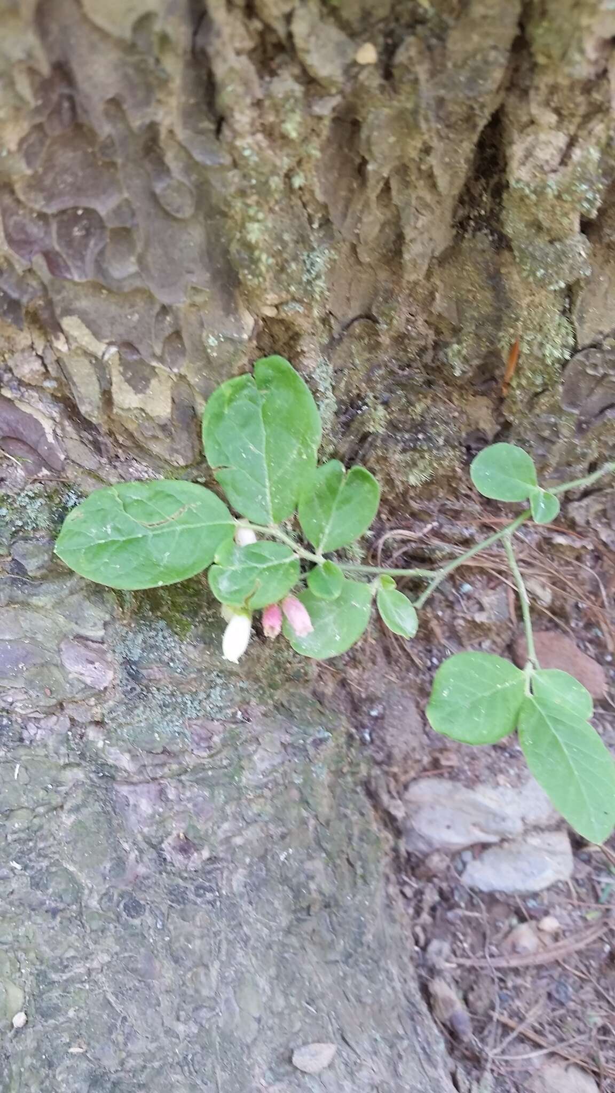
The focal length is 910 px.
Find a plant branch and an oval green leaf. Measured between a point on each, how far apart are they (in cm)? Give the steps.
Plant branch: at (522, 599), depth ≈ 15.1 cm
Oval green leaf: at (143, 533), depth ≈ 13.5 cm
Gap in the image plane ≈ 6.1 cm
Depth gap = 15.1 − 13.5 = 1.6 cm
Straight-line distance = √(gap in the image plane² + depth gap²) = √(6.1² + 1.6²) = 6.3 cm
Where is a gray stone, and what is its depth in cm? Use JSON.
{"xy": [471, 813], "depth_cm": 18.2}
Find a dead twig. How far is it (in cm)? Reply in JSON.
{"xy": [538, 957], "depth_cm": 18.0}
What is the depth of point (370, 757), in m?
0.17
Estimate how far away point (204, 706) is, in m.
0.15
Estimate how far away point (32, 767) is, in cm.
14.1
